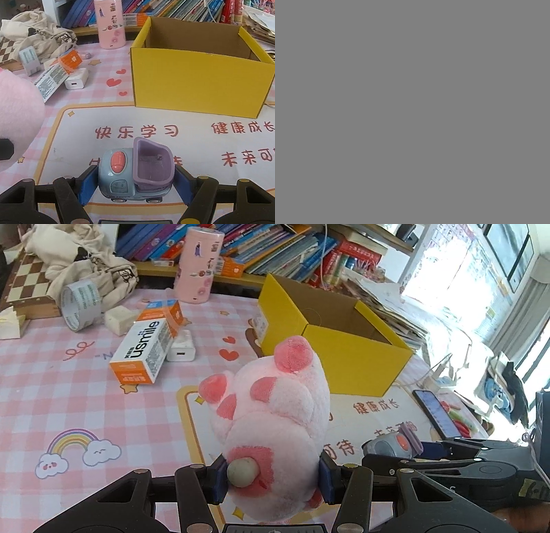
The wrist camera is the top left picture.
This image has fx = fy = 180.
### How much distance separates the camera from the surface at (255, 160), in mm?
247 mm

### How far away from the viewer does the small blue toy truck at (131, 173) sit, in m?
0.116 m

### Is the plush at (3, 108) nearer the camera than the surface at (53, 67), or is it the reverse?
the plush at (3, 108)

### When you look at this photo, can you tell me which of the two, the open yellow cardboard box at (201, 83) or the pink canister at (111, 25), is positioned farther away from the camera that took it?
the pink canister

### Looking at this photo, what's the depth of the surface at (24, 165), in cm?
26.3 cm

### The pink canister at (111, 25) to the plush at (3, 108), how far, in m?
0.459 m

